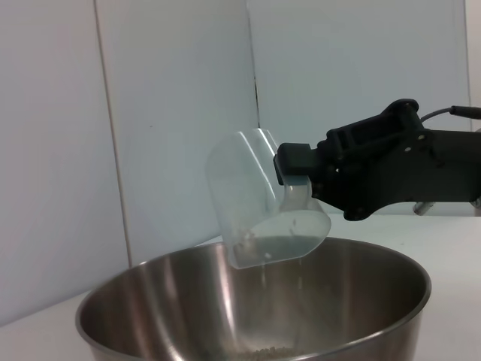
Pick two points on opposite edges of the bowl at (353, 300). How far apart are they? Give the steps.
Physical size ≈ 21.5 cm
Edges: (84, 299), (428, 299)
Apparent size = 428 − 84 = 344 px
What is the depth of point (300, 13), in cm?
87.2
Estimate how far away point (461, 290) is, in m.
0.476
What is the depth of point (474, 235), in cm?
67.2
